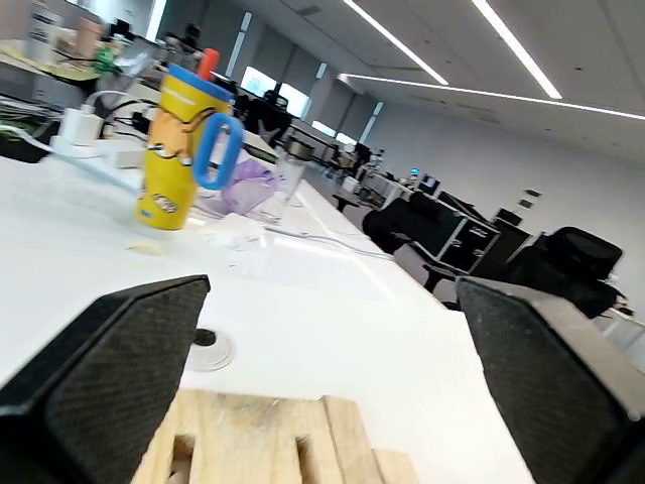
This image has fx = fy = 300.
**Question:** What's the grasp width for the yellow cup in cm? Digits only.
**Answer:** 11.5

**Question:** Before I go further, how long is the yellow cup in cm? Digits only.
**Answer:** 20.5

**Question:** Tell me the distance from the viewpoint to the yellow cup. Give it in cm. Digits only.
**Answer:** 38.2

